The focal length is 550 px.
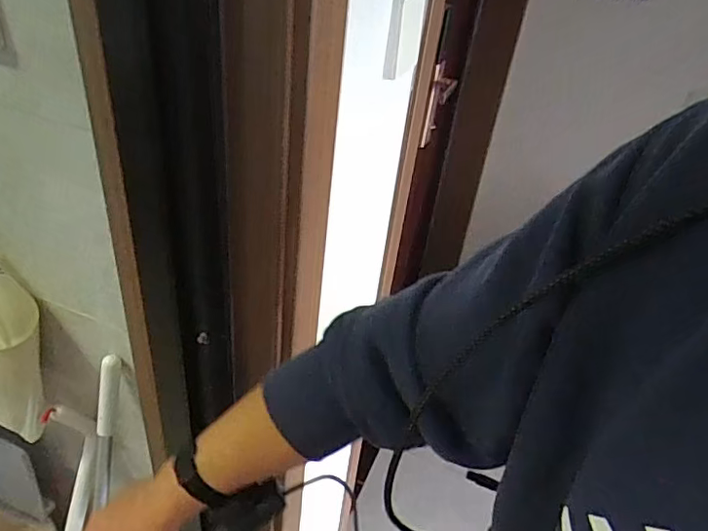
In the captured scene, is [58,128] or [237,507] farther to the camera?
[58,128]

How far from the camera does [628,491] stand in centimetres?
22.0

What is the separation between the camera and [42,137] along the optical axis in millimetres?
651

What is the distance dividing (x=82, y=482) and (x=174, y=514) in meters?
0.578

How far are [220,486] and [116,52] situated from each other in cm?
36.5

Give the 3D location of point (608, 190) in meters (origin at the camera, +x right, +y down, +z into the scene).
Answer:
(0.111, -0.033, 0.245)

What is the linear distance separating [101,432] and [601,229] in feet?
2.625

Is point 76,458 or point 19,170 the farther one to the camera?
point 76,458

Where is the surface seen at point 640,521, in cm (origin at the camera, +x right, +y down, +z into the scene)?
(10.9, 9.8, 21.2)

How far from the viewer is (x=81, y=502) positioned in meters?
0.945

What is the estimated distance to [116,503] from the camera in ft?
1.618

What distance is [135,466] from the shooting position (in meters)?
0.989

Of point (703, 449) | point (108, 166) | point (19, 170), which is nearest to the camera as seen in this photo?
point (703, 449)

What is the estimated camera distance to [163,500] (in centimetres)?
46.3

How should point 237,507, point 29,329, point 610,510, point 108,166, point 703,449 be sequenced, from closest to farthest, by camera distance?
point 703,449
point 610,510
point 237,507
point 108,166
point 29,329

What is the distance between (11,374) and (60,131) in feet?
1.306

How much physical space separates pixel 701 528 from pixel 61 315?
0.833m

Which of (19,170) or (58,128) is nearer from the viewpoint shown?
(58,128)

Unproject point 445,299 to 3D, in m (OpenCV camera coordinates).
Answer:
(0.059, 0.022, 0.358)

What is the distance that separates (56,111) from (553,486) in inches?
24.35

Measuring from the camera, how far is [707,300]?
20.5 centimetres

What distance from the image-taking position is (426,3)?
2.079 feet

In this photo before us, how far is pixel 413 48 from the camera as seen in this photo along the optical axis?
689mm
